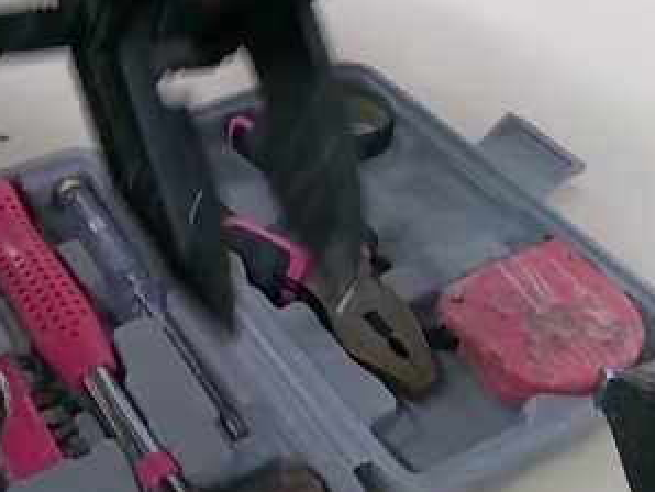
**Less than 7 inches from the camera: is that where the spot at (390, 117) is? True or false?**
False

**How far is the spot at (124, 308) from me, looking through this camera?**
It's roughly 11.4 inches from the lens.

**is the spot at (587, 288) more distant from the lens than the spot at (533, 455)
True or false?**
True

**Can you tell how far the spot at (554, 277) is from the camera?**
It's roughly 11.8 inches from the lens.

**Work out how far the spot at (117, 45) is from the camera's viewpoint.**
Around 8.0 inches.

**is the spot at (495, 323) further away than 23 inches from cam
True or false?**
False

**How far from the spot at (495, 323) is the spot at (117, 45)?**
My estimate is 5.8 inches.

